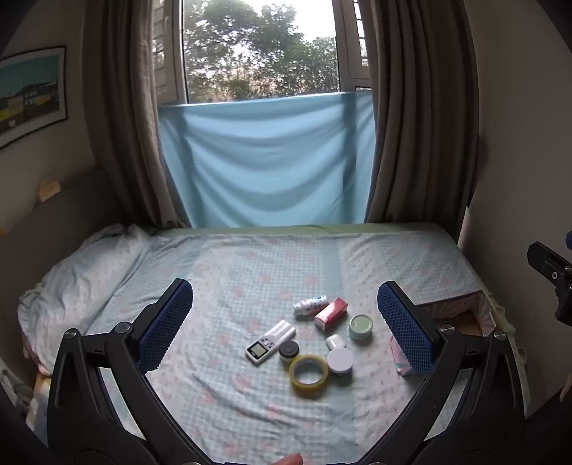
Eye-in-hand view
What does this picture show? An open black gripper with blue pads faces a bed with small items scattered on it, below a window with dark curtains and a light blue cloth across its lower part.
Give me the direct distance from the dark-lidded jar at (289, 351) to the blue cloth at (265, 161). Use meters. 0.95
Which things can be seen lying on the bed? A yellow-rimmed ring, a white device with a dark screen, a pinkish-red block, small round items, a white cylinder and an open box
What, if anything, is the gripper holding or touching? The gripper is open and isn't holding or touching anything.
Of the white bottle at (310, 305) and the white-lidded jar at (340, 360), which is a longer way from the camera? white bottle
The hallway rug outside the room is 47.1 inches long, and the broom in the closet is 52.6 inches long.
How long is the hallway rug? 47.1 inches
What is the distance between the camera and the red box at (331, 314), in meters? 0.59
Range to the bed sheet at (250, 258), in meters? 0.90
